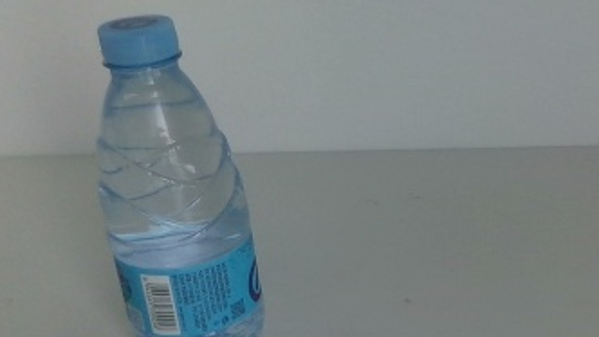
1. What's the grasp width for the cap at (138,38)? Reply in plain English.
Best guess: 1.2 inches.
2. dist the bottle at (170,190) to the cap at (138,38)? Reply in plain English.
They're about 2.6 inches apart.
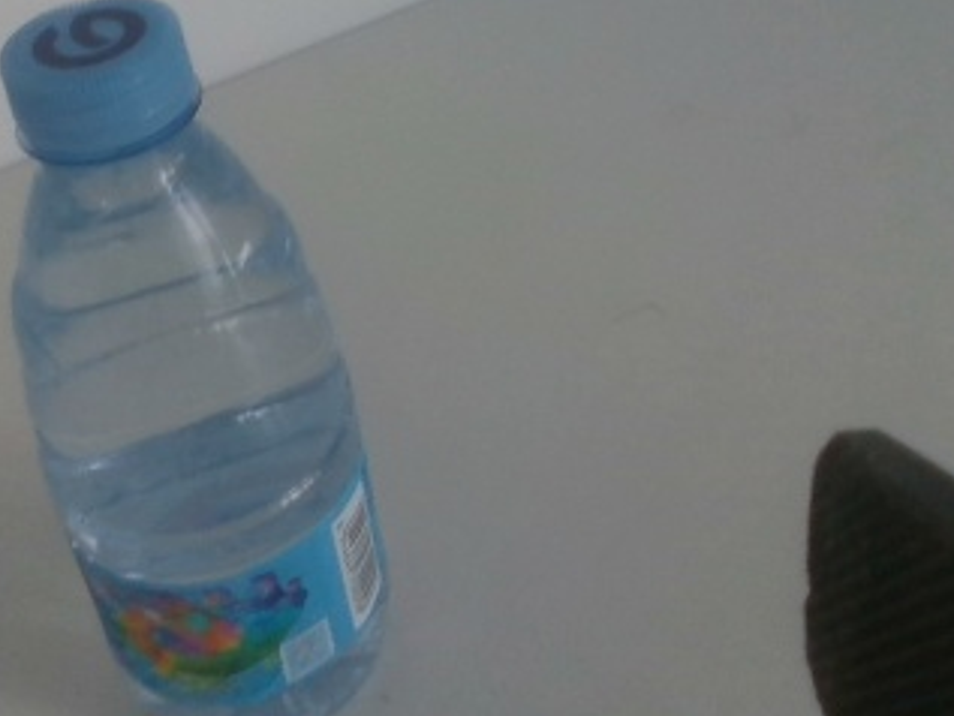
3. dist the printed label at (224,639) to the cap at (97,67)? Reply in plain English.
They're about 4.9 inches apart.
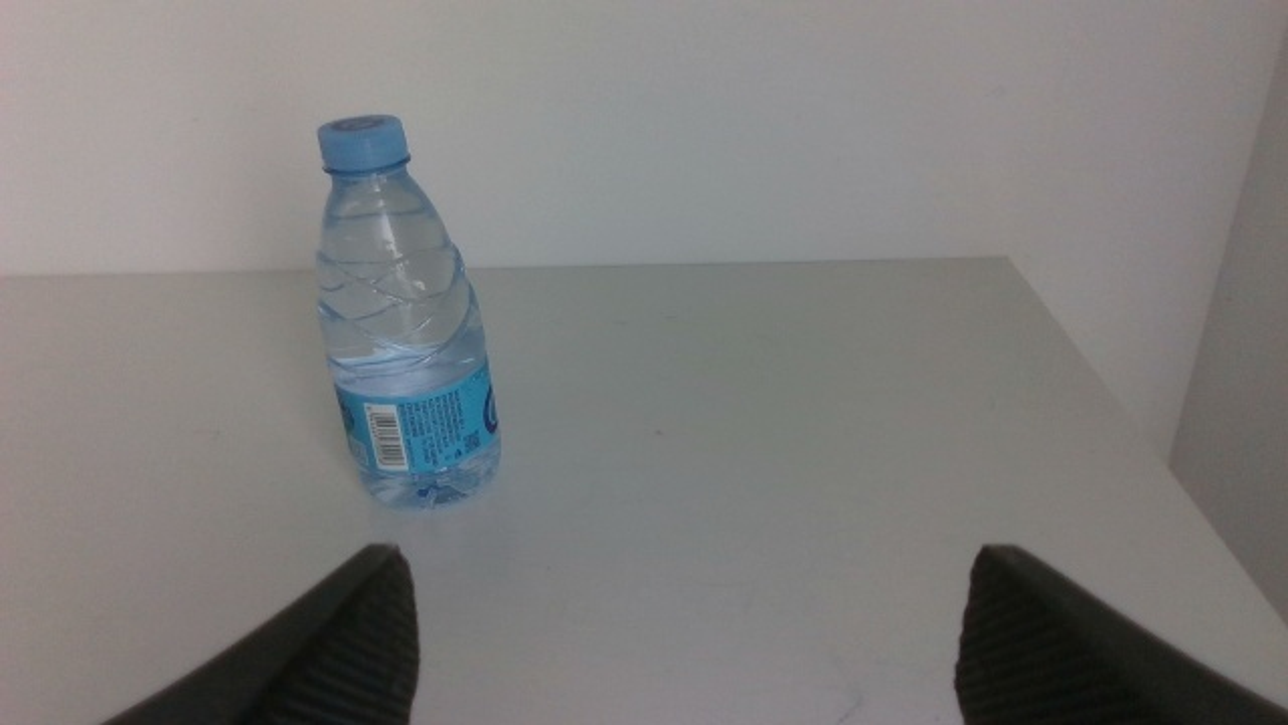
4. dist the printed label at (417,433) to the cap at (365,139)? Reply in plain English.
They're about 4.8 inches apart.
